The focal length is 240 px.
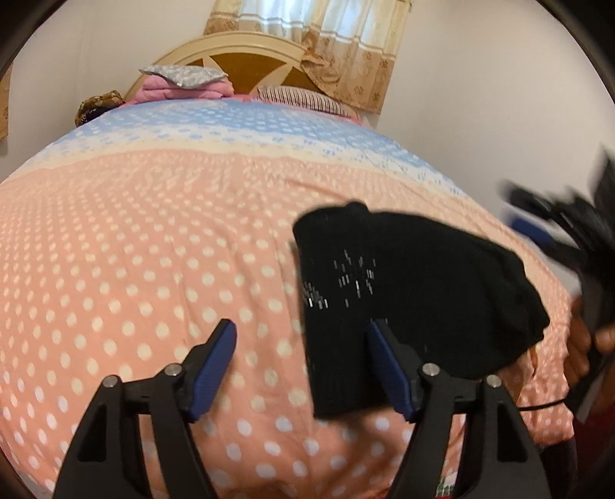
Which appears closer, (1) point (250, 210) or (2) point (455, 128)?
(1) point (250, 210)

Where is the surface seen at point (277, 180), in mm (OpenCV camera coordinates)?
(-28, -100, 282)

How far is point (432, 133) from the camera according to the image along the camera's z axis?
1.48 metres

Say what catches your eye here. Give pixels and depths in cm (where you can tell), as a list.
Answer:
- grey patterned cushion (181, 73)
- striped pillow (304, 98): 117.1 cm
- bed (154, 238): 16.0 cm
- headboard (246, 61): 108.9 cm

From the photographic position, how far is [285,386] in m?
0.11

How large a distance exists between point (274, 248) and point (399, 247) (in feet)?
0.33

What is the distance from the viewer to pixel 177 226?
181 mm

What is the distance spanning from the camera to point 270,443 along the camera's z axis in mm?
81

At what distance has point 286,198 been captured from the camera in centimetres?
24.8

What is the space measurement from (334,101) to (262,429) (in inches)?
64.56

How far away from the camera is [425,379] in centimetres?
6.6

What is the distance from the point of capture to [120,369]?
83mm

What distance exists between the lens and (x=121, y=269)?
12.8 cm

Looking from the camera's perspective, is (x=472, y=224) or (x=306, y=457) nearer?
(x=306, y=457)

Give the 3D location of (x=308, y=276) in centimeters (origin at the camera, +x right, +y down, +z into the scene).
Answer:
(0.6, 1.1, 14.8)

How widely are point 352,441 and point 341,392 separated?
29mm

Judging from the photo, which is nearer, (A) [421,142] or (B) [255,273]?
(B) [255,273]

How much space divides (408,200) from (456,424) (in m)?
0.34
